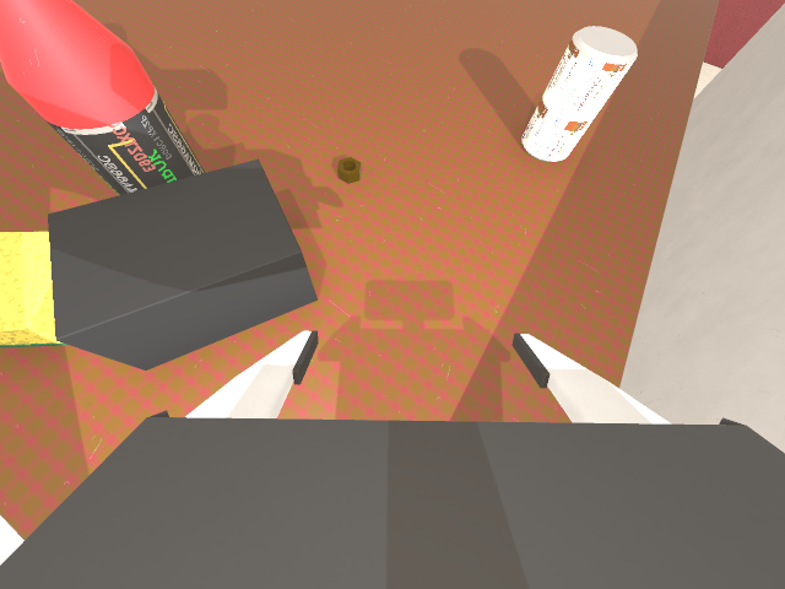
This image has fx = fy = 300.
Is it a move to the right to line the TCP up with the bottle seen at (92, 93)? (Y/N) N.
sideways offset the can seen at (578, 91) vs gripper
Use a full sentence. The sideways correction needed to align the end effector with the can seen at (578, 91) is 18.7 cm right.
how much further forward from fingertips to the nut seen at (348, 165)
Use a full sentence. Looking down the gripper's axis, the fingertips are behind the nut seen at (348, 165) by 27.8 cm.
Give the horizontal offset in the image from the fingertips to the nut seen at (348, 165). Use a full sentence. The side-to-side move that centers the gripper on the nut seen at (348, 165) is 6.3 cm left.
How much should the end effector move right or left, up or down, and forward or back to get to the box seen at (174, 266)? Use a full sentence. Your fingertips get to the box seen at (174, 266) if you move the hand 15.4 cm left, 0.6 cm up and 7.9 cm forward.
